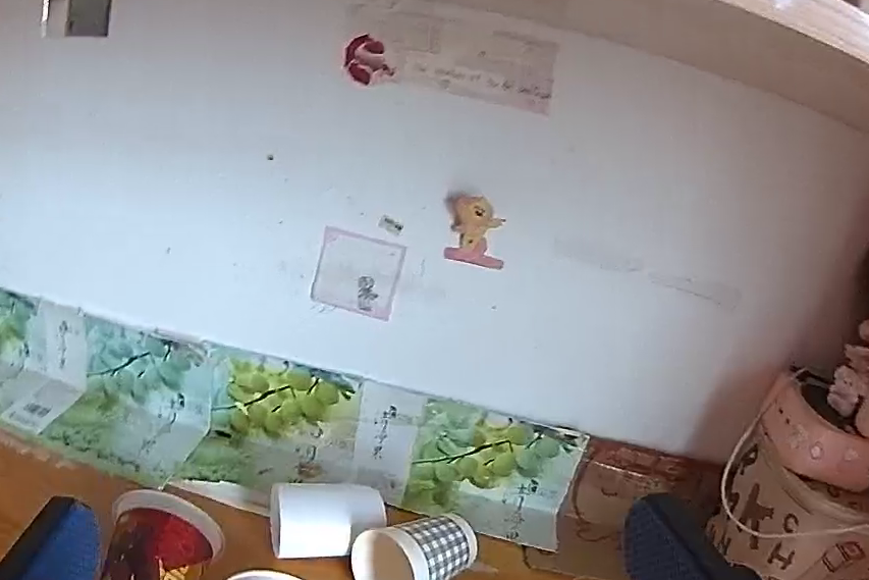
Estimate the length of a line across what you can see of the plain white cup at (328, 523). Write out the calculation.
Actual span ≈ 5.9 cm
Opposite edges: (328, 484), (328, 556)
Span in pixels = 556 − 484 = 72 px
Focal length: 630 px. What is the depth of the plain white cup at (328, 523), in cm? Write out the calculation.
Depth = focal length × actual span / span in pixels = 630 × 5.9 / 72 = 51.6 cm
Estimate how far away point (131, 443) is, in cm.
59.1
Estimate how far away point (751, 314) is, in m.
0.475
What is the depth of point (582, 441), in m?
0.549
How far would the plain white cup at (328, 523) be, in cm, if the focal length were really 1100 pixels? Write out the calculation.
Depth = focal length × actual span / span in pixels = 1100 × 5.9 / 72 = 90.1 cm
